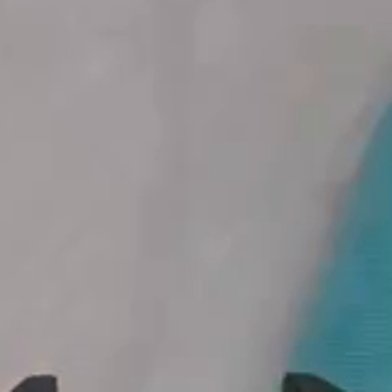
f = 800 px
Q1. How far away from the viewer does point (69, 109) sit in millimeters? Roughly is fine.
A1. 261 millimetres

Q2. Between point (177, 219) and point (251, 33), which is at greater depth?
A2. point (251, 33)

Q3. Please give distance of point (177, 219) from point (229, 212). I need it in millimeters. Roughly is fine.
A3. 16 millimetres

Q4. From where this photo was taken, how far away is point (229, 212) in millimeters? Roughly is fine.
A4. 241 millimetres

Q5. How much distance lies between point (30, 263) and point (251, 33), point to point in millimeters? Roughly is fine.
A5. 116 millimetres

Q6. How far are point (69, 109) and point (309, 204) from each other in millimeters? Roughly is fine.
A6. 83 millimetres

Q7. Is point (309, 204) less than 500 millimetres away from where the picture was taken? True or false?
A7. true

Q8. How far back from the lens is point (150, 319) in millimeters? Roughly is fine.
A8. 219 millimetres

